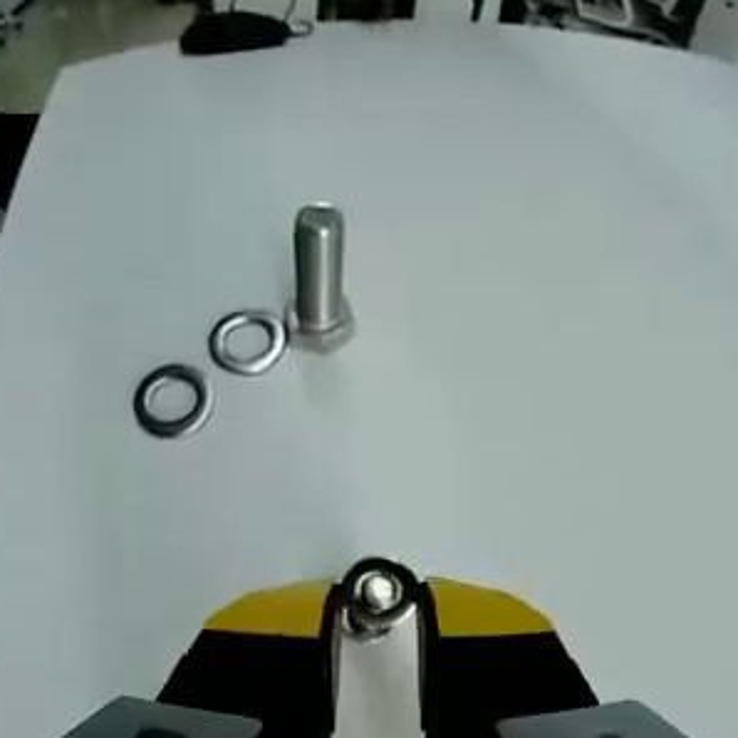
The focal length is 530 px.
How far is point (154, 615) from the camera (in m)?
0.161
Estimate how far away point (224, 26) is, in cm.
43.7
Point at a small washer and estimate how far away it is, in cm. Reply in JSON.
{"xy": [231, 325], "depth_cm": 24.0}
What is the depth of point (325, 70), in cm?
42.3
